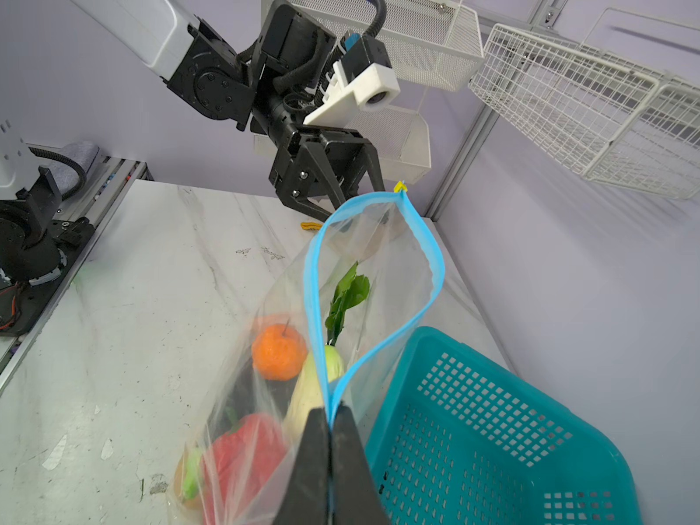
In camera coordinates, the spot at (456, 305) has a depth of 608 millimeters.
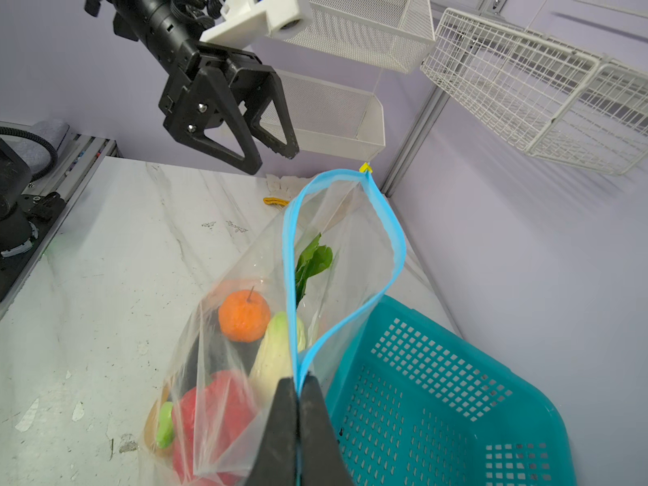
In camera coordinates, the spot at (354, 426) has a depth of 379 millimeters.
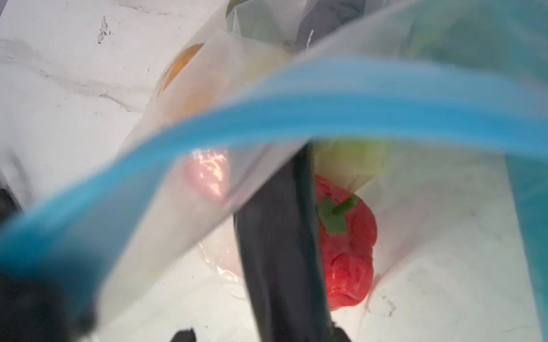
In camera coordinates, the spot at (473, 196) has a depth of 231 millimeters.
